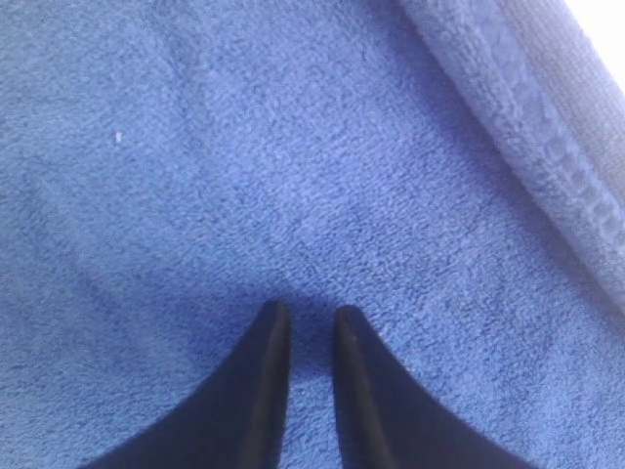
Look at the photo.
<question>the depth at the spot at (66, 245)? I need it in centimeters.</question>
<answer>10.1 cm</answer>
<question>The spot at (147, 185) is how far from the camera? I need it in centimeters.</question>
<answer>9.9 cm</answer>
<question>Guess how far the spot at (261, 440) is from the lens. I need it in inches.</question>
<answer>2.7 in</answer>
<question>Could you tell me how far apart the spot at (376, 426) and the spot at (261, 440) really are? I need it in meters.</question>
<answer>0.016 m</answer>
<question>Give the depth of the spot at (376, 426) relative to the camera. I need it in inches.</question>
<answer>2.7 in</answer>
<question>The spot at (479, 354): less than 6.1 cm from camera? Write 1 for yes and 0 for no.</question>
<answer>0</answer>
